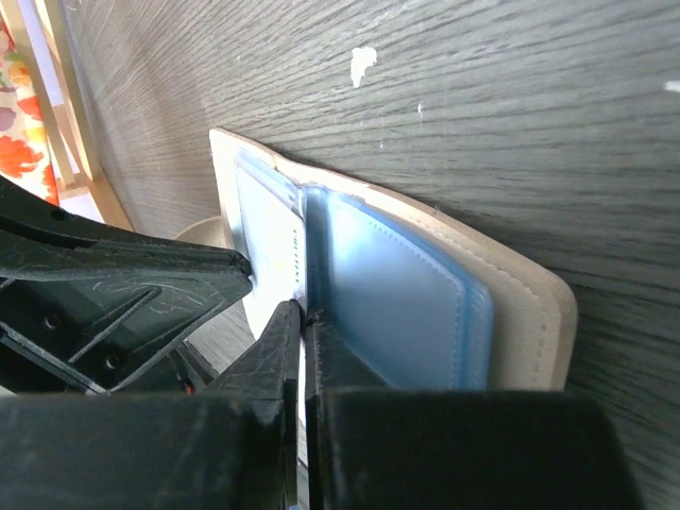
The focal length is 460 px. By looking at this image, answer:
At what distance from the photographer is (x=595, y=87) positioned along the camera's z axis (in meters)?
0.07

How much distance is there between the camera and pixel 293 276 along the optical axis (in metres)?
0.15

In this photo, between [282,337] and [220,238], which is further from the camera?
[220,238]

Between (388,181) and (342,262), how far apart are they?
2.9 centimetres

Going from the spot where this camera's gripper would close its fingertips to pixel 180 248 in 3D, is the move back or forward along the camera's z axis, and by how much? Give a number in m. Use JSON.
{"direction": "forward", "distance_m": 0.031}

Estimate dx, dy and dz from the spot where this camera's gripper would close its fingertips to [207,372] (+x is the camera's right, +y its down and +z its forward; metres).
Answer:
(-0.104, 0.083, 0.245)

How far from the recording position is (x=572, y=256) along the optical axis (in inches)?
3.02

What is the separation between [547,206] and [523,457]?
5.5 cm

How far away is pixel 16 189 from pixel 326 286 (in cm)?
14.0

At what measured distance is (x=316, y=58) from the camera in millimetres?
114

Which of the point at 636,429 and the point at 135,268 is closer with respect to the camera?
the point at 636,429

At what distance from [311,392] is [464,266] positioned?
1.56 inches

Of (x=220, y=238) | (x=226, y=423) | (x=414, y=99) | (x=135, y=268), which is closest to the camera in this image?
(x=226, y=423)

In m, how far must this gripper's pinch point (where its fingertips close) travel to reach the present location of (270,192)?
0.04

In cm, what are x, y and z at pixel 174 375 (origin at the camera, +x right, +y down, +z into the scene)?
(-16.1, 11.7, 43.6)

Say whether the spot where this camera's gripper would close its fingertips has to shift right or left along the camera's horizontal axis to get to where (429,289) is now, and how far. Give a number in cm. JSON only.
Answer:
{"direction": "right", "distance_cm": 3.1}

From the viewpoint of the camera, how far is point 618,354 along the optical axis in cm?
7.6

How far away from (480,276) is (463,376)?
0.02 m

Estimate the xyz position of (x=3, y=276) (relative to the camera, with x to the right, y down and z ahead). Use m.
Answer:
(-0.118, 0.008, 0.153)

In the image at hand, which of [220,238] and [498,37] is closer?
[498,37]

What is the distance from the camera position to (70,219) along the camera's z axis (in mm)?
183

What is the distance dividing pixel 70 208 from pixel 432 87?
510mm

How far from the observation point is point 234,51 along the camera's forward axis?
148mm

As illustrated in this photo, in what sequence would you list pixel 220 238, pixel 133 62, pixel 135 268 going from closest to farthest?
pixel 135 268 < pixel 220 238 < pixel 133 62

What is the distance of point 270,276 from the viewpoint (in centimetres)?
16.7

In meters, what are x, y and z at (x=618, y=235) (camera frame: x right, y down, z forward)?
(0.041, -0.003, 0.070)

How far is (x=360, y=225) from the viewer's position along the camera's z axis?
4.55 inches
